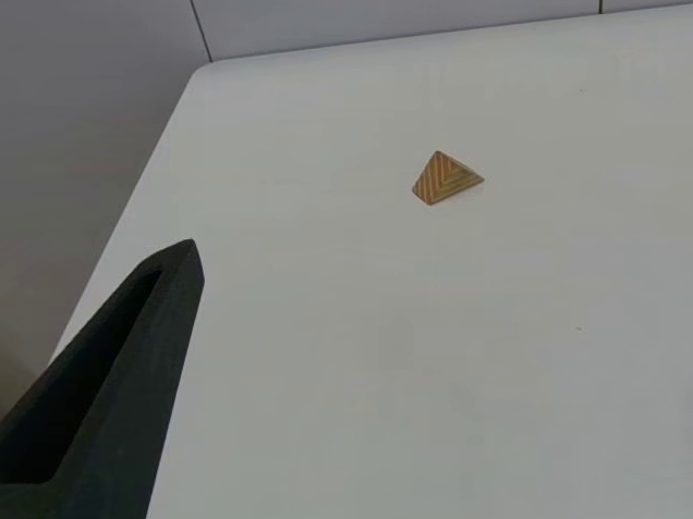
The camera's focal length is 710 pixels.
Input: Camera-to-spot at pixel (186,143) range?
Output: 619 millimeters
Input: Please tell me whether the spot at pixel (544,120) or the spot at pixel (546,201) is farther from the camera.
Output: the spot at pixel (544,120)
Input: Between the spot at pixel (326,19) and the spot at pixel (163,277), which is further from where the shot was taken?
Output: the spot at pixel (326,19)
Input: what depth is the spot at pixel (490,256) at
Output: 438 millimeters
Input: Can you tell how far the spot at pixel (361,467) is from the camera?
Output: 339 millimeters
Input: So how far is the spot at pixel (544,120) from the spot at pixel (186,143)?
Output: 299 millimeters
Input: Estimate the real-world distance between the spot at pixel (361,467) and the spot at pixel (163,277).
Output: 251 millimeters
